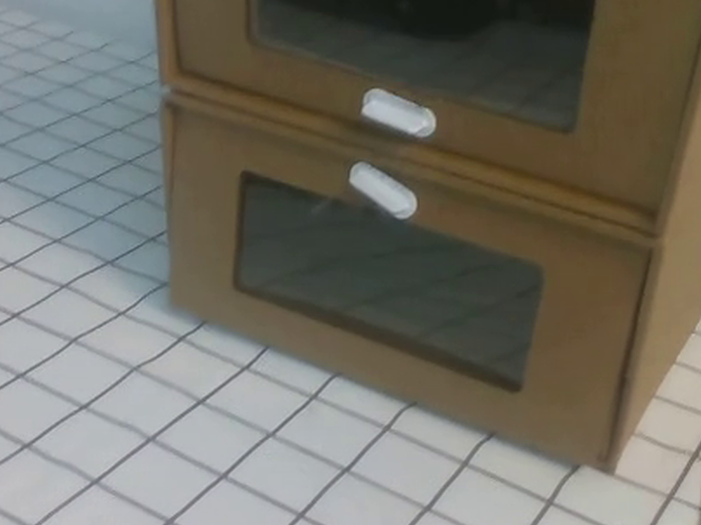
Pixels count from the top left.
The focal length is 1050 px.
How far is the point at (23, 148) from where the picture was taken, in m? around 0.852 m
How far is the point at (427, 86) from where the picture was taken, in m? around 0.503 m
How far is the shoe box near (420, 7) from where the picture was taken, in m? around 0.488 m
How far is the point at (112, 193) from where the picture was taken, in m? around 0.791 m
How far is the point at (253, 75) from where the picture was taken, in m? around 0.555 m
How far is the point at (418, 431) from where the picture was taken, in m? around 0.562 m
